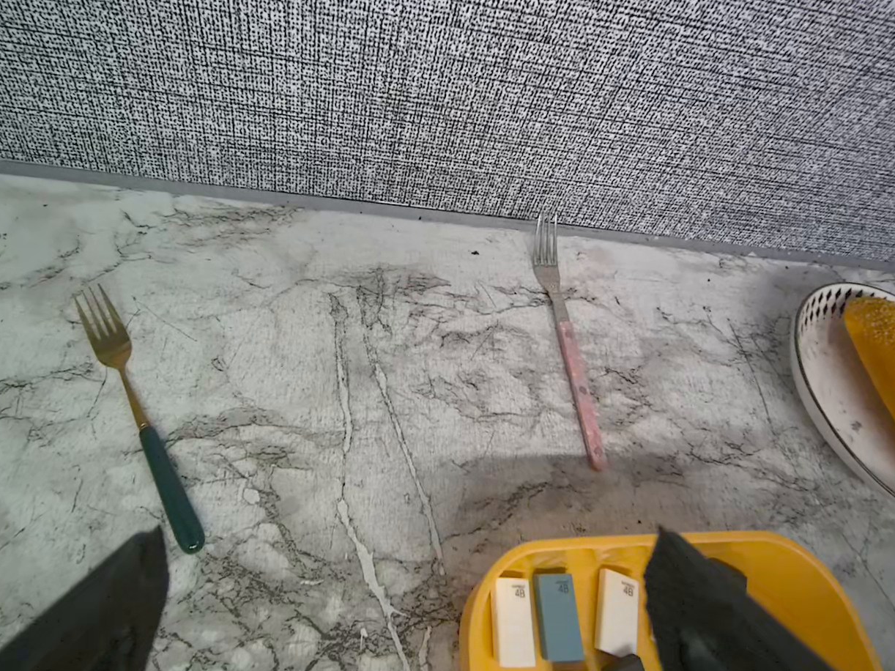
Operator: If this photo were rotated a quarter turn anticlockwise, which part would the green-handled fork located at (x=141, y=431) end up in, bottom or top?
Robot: bottom
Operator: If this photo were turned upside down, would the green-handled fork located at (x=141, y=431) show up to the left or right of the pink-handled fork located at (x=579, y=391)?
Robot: right
